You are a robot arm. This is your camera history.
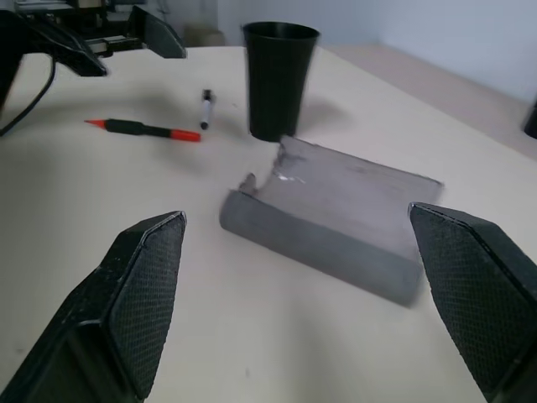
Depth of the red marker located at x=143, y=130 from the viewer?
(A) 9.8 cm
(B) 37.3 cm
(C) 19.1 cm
B
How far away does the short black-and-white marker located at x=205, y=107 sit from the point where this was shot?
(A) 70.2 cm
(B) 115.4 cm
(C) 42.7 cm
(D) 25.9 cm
C
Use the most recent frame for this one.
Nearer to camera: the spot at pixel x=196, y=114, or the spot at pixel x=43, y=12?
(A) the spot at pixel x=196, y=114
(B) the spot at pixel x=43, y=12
B
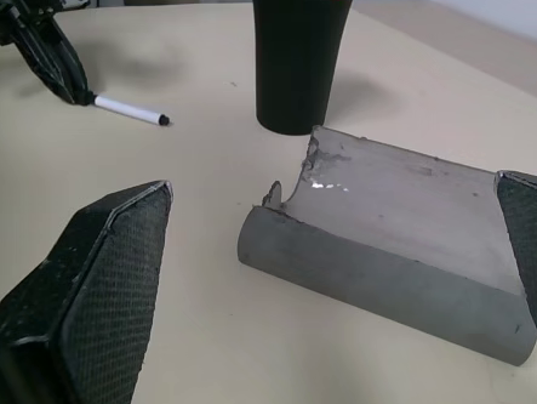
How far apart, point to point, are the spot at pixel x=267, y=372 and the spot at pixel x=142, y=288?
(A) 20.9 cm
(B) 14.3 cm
B
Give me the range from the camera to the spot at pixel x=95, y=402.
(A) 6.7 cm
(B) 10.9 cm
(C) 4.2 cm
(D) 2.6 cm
A
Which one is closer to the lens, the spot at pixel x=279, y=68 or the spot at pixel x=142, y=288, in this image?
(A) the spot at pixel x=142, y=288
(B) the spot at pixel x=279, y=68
A
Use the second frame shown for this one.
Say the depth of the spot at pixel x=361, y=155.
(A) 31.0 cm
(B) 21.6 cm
A
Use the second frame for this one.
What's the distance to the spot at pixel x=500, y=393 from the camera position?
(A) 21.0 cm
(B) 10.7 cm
A
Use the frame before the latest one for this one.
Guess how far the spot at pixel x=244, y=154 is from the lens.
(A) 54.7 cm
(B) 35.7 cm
B
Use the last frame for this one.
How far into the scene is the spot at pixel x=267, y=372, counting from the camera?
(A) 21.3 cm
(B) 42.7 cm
A
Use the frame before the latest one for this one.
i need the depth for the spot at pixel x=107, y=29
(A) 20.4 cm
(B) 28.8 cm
B
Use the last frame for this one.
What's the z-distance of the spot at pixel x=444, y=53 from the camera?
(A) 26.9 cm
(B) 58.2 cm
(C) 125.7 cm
B
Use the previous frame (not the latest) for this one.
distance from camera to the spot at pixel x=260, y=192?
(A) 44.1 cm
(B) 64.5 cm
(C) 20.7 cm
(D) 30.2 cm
D
